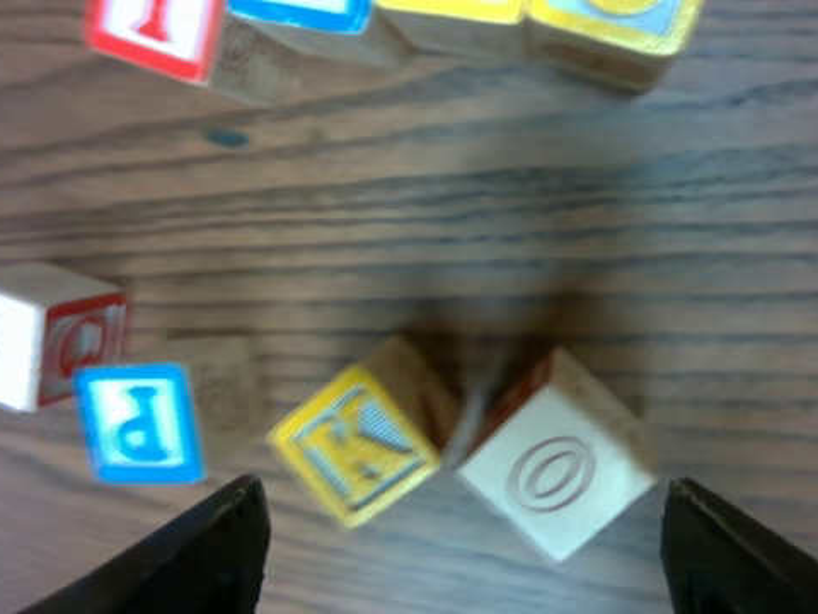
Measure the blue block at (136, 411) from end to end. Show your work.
Actual span ≈ 2.9 cm
Opposite edges: (129, 368), (149, 482)
Apparent span = √((149 - 129)² + (482 - 368)²) = 116 px
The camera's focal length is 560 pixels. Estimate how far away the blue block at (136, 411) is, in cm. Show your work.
Depth = focal length × actual span / apparent span = 560 × 2.9 / 116 = 14.0 cm
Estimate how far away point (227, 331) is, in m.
0.158
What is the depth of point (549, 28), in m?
0.102
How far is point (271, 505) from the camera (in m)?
0.165
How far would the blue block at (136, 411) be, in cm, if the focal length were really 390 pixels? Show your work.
Depth = focal length × actual span / apparent span = 390 × 2.9 / 116 = 9.8 cm
